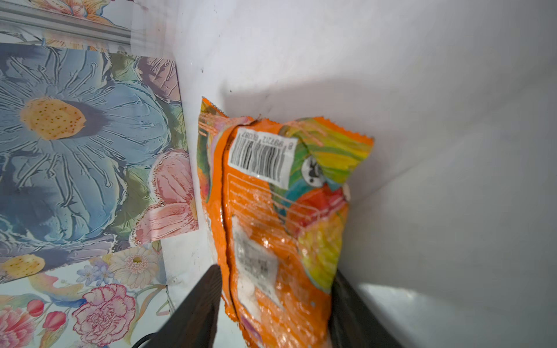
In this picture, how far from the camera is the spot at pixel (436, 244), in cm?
6.2 cm
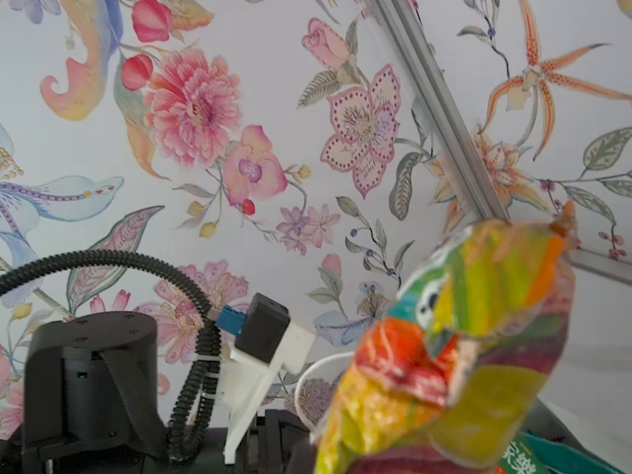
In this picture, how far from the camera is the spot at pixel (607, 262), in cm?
58.3 cm
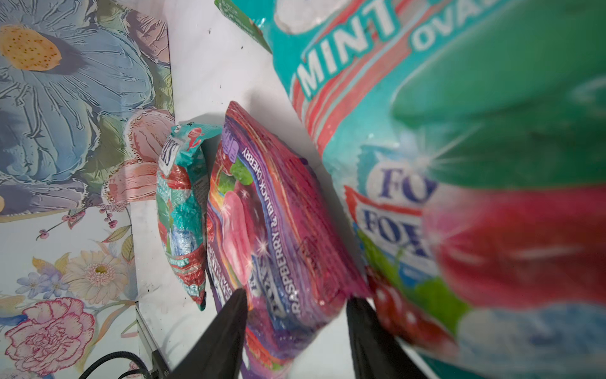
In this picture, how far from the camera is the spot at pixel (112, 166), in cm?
22.9 cm
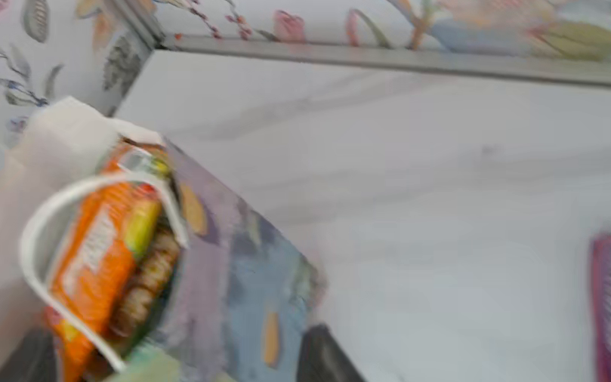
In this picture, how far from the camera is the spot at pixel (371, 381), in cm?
47.3 cm
